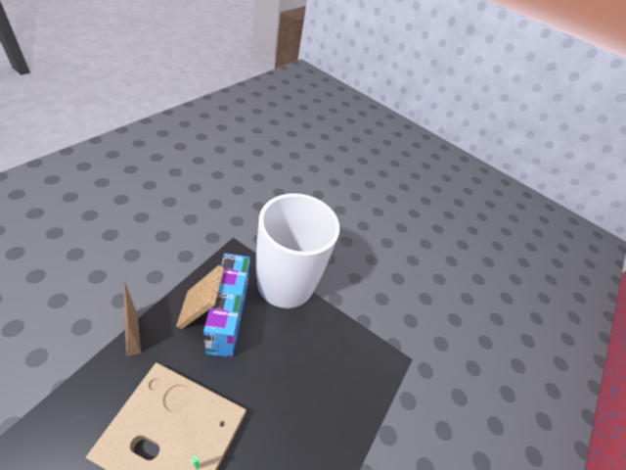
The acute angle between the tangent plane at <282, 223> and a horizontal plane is 89°.
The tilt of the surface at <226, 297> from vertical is 90°.
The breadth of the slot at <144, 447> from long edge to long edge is 19 millimeters.
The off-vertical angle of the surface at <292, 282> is 2°.
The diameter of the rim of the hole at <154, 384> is 15 millimeters.
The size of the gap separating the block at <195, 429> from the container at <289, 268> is 158 millimeters.
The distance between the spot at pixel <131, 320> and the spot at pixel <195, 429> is 157 millimeters.
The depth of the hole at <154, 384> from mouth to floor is 5 millimeters.
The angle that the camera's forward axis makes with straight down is 41°.
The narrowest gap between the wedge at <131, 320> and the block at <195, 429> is 35 millimeters.
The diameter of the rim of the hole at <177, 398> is 33 millimeters.
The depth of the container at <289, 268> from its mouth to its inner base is 147 millimeters.
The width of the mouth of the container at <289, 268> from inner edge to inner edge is 102 millimeters.
